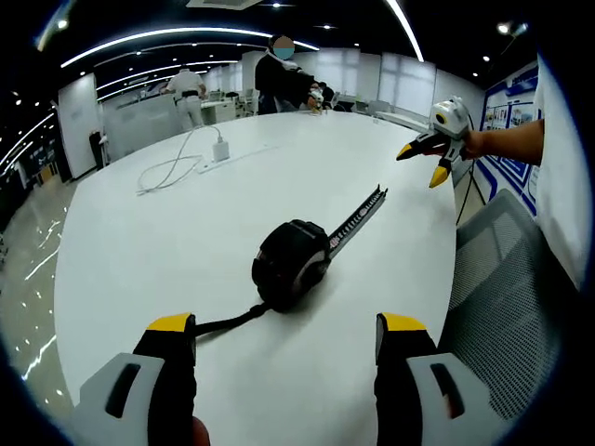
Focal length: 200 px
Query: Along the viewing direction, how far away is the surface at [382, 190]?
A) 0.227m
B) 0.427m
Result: B
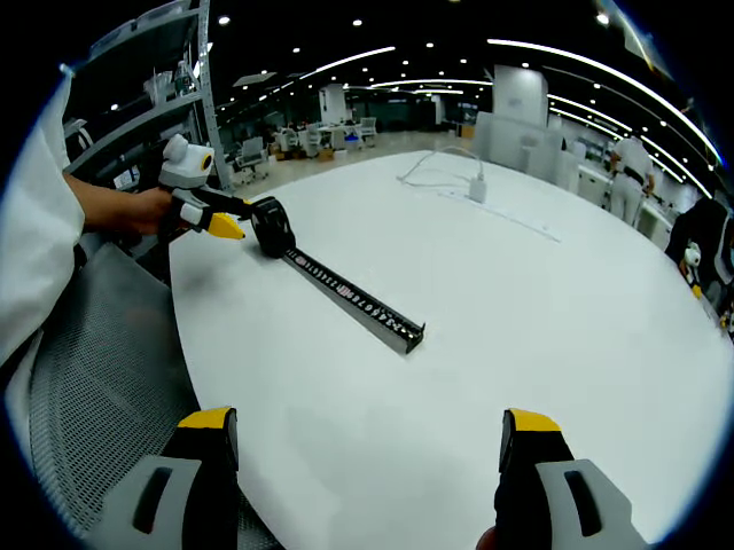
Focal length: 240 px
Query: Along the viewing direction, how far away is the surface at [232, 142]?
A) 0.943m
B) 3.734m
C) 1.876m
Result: B
